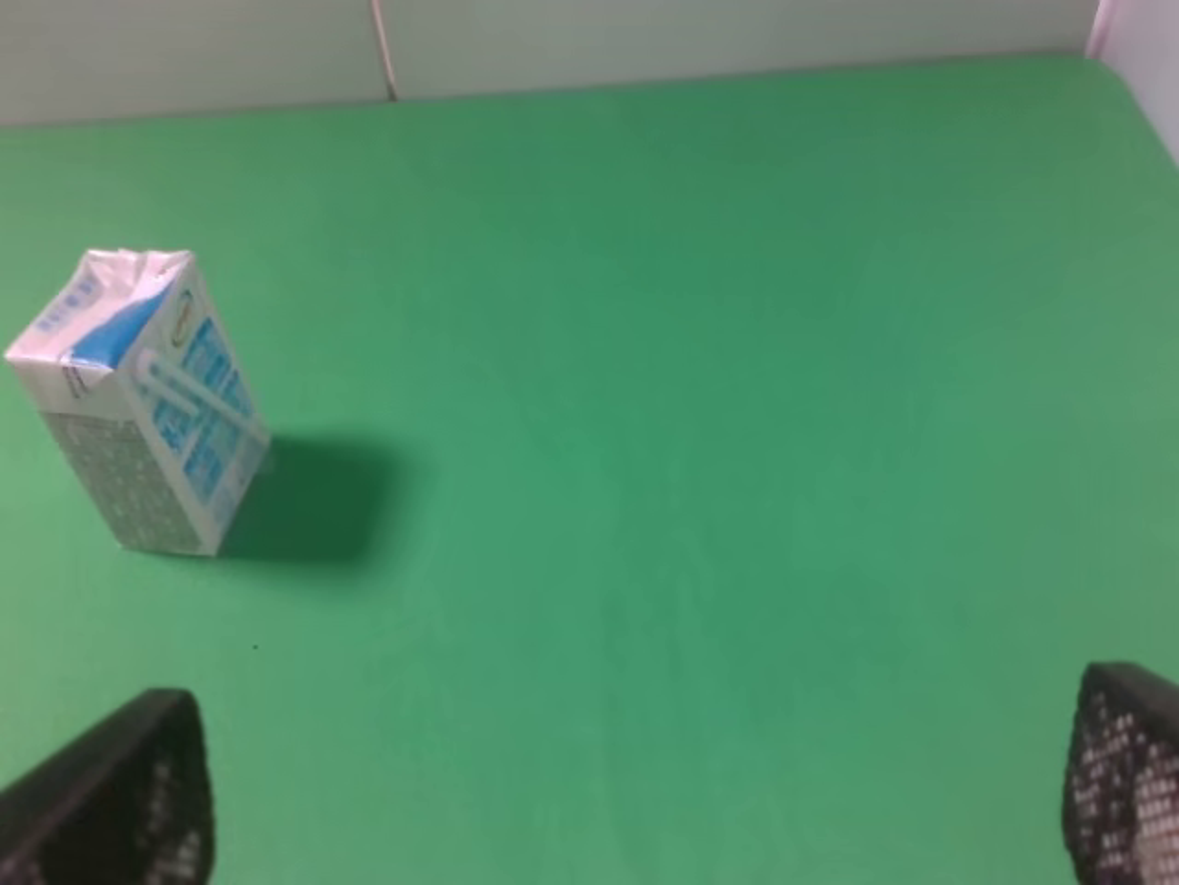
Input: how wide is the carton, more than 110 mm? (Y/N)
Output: N
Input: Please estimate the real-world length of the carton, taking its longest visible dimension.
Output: 113 mm
